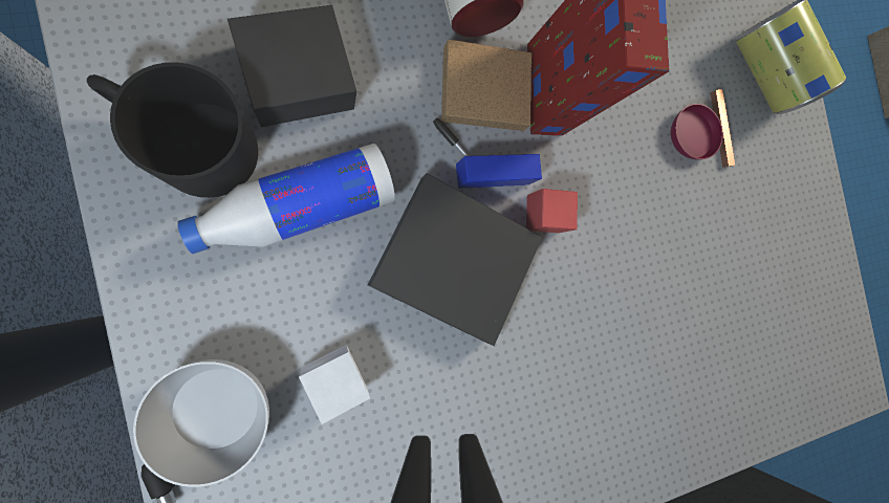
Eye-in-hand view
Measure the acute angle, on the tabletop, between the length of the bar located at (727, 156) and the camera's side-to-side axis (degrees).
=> 81°.
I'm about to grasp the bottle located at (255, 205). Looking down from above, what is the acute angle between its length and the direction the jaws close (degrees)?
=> 20°.
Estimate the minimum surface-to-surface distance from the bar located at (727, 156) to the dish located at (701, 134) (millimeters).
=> 8 millimetres.
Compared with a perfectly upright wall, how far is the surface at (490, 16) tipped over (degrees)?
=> 0°.
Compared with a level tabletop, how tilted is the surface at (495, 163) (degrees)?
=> 0°.
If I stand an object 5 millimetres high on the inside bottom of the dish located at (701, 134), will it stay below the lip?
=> Yes.
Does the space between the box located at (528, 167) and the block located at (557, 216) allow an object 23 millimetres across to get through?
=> No.
